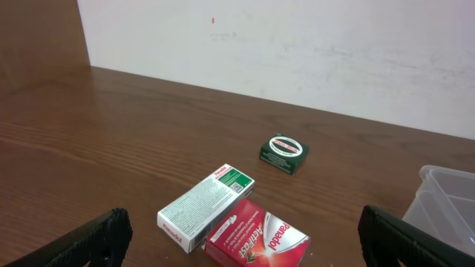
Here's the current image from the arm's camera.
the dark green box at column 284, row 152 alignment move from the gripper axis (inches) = right 2.8, down 4.9
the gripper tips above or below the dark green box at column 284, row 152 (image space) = below
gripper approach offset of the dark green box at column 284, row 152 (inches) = 10.3
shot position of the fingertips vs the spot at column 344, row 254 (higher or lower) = higher
